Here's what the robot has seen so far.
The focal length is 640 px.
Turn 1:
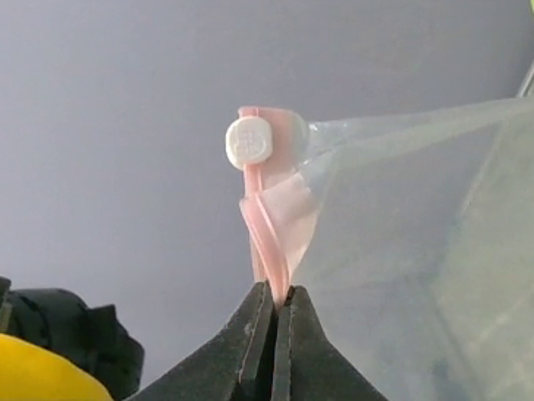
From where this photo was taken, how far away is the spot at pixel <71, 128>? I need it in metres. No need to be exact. 0.68 m
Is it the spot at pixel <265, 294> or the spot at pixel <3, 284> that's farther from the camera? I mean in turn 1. the spot at pixel <3, 284>
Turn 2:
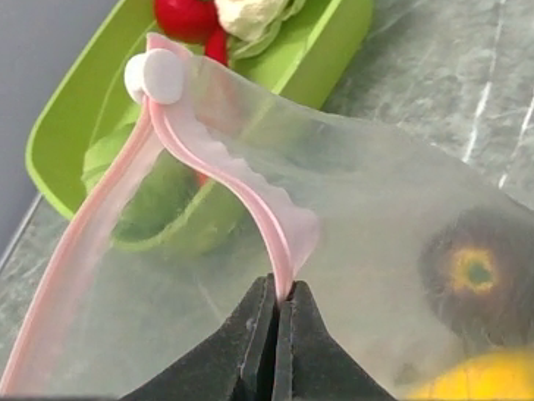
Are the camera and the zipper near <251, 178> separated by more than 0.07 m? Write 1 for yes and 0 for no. 1
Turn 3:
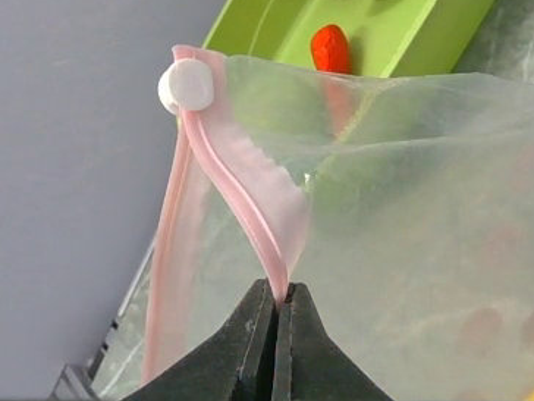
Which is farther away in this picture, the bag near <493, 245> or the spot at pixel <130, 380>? the spot at pixel <130, 380>
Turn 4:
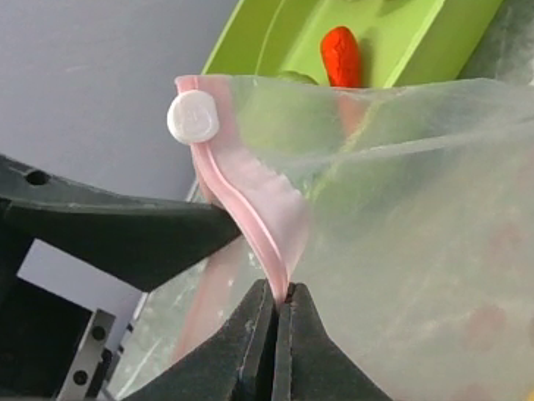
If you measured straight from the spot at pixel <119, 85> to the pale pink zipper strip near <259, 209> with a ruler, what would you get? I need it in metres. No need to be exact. 0.65 m
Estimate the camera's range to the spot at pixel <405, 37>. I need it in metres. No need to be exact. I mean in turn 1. 0.65 m
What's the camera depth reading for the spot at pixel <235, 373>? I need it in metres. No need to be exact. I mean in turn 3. 0.09 m
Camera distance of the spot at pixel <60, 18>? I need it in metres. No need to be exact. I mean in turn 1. 0.63 m
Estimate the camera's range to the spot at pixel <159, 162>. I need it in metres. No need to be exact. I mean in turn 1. 0.70 m
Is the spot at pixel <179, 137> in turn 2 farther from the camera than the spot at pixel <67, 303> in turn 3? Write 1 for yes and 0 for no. 0
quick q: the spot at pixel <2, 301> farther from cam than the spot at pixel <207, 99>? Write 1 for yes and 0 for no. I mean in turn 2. 1
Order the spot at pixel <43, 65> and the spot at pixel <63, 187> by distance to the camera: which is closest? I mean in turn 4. the spot at pixel <63, 187>
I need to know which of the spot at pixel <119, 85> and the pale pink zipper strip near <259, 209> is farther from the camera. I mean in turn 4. the spot at pixel <119, 85>
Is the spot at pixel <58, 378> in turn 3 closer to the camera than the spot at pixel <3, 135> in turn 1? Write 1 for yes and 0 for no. 0
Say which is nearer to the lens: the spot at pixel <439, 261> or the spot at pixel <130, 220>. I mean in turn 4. the spot at pixel <130, 220>
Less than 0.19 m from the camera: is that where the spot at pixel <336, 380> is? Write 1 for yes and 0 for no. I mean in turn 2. 1
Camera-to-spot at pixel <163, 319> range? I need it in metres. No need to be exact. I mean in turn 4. 0.74 m
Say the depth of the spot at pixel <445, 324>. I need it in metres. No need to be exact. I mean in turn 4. 0.26 m
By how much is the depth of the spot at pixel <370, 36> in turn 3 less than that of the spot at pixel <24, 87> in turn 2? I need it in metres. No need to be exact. 0.16 m
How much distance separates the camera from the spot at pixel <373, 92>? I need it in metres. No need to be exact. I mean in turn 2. 0.56 m
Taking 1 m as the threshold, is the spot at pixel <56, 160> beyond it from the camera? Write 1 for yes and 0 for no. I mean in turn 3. 0
